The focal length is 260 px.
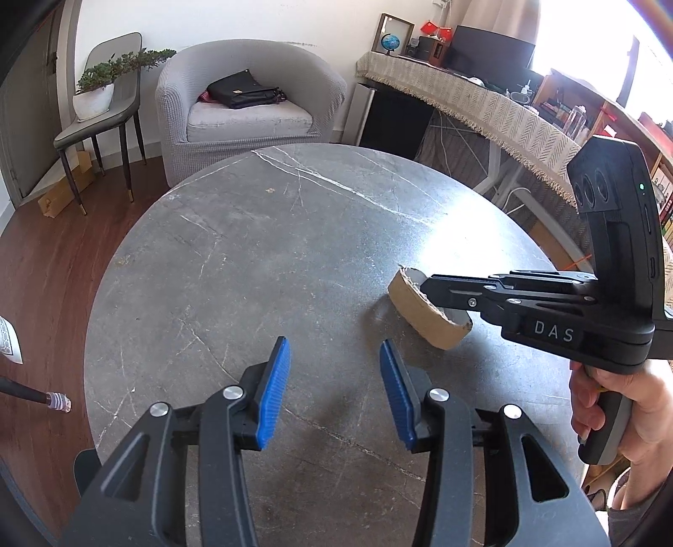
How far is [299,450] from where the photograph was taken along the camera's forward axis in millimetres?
101

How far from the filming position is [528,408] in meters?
0.13

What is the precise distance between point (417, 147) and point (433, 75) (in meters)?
0.70

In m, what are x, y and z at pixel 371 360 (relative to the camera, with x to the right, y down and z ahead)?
(0.021, 0.046, 0.139)

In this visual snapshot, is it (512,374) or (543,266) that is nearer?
(512,374)

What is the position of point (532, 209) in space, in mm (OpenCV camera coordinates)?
(840, -295, 829)

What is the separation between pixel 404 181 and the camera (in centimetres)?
28.8

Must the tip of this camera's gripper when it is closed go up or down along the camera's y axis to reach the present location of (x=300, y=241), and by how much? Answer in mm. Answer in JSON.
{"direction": "up", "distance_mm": 62}

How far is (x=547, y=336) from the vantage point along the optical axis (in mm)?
77

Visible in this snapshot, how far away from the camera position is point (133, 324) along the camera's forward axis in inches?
4.58

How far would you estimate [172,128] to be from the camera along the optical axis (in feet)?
2.07

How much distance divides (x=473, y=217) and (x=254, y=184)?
25.0cm

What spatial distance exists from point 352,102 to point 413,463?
5.530 ft

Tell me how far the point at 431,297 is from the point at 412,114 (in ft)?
5.16

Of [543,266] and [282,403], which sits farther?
[543,266]

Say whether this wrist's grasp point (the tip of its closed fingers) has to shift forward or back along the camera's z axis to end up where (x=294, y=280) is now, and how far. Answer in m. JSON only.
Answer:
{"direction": "forward", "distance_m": 0.032}

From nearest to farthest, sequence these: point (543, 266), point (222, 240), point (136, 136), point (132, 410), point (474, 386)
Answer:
point (132, 410) → point (474, 386) → point (222, 240) → point (543, 266) → point (136, 136)

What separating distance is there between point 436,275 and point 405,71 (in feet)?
4.29

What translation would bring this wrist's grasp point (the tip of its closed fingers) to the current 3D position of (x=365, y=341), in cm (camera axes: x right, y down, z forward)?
(1.8, 0.2, 1.5)

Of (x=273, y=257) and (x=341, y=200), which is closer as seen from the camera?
(x=273, y=257)

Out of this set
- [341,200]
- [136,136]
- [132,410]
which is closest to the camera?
[132,410]

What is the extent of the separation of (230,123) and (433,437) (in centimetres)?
97.3

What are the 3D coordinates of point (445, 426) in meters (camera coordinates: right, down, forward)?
(0.032, 0.042, 0.061)

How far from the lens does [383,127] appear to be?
52.04 inches

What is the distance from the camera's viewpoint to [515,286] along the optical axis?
0.486ft

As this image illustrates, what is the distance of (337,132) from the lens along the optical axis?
151.8 cm

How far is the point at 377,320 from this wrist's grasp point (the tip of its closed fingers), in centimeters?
3.8
